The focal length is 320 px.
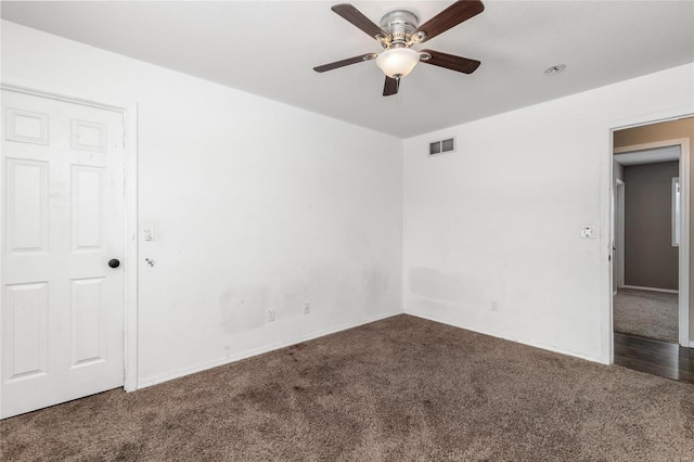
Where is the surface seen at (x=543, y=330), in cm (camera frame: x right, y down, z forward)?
(203, 102, 330)

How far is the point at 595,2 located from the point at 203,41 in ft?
7.97

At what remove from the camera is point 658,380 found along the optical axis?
8.43 feet

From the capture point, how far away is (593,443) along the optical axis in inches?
71.8

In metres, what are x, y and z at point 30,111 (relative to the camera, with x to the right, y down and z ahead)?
(-2.12, -0.80, 2.14)

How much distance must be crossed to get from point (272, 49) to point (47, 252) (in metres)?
2.12

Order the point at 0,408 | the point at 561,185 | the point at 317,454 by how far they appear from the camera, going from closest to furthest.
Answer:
the point at 317,454 < the point at 0,408 < the point at 561,185

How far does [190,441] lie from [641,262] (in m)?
8.02

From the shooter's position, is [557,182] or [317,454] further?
[557,182]

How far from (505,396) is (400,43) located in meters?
2.49

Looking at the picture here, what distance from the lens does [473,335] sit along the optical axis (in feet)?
12.0

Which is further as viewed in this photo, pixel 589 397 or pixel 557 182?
pixel 557 182

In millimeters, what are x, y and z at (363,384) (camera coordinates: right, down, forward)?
(132, 1204, 2506)

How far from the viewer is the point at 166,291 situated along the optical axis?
2.61 m

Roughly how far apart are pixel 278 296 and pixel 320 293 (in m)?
0.54

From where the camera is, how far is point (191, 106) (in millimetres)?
2742

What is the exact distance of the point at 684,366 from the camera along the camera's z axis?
2854mm

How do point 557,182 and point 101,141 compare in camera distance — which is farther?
point 557,182

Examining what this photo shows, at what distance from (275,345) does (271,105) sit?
244cm

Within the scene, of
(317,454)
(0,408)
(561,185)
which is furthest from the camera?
(561,185)

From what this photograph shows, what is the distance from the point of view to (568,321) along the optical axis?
10.3 feet

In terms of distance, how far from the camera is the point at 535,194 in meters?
3.37

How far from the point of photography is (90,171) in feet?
7.71
